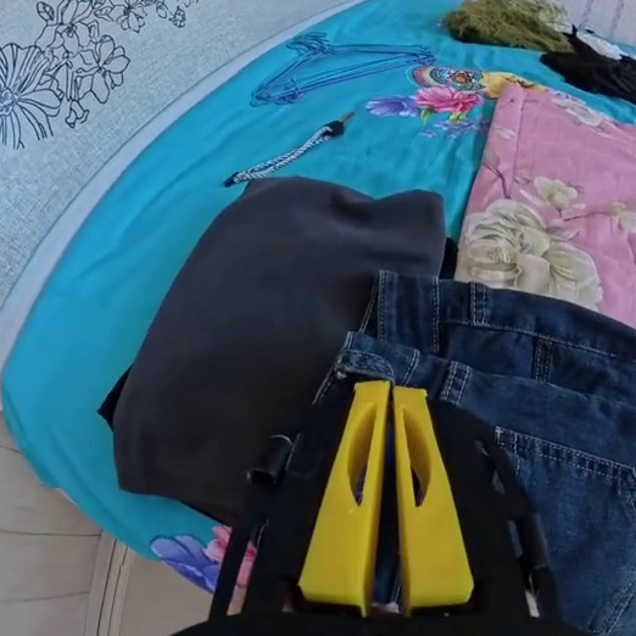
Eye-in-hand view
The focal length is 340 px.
> camera to the surface at (431, 314) distance pls
In cm, please. A rough figure will do.
25 centimeters
> What's the camera's distance to the surface at (115, 215) in cm? A rough figure will do.
47 centimeters
> From this vantage point, how far off is the surface at (373, 227) in cm? A rough figure will do.
32 centimeters
> Estimate how far from the lens the surface at (134, 576) is. In cm, please. A rough figure will do.
81 centimeters
> Is the surface at (550, 336) in front of the surface at (618, 291), as seen from the camera? (Y/N)
Y
> Guess how far the surface at (629, 553) is from the lens. In cm, please. A rough figure will do.
13 centimeters
> I want to know how far the surface at (115, 215) is from the surface at (629, 553). In cm, please. A rough figure will do.
69 centimeters
> How far from the surface at (373, 227) is the surface at (134, 576) in cm? A rough figure will do.
117 centimeters
